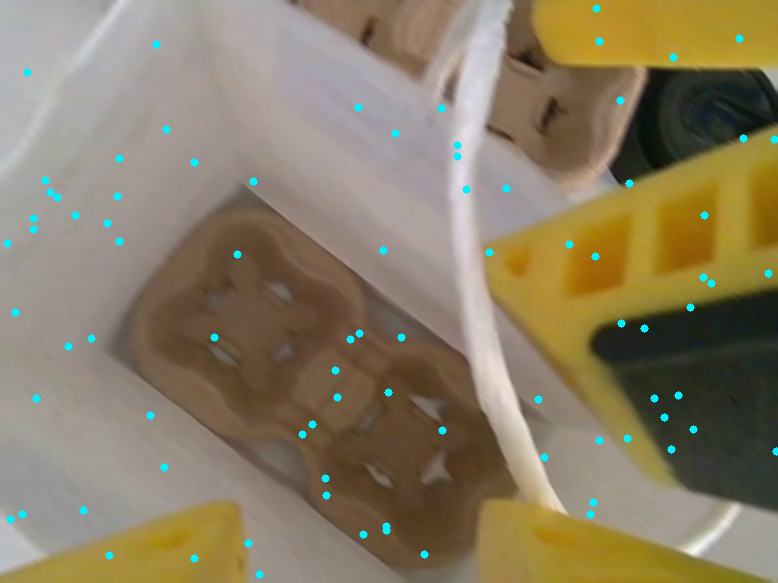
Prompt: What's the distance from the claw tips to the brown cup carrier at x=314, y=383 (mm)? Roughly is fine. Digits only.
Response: 271

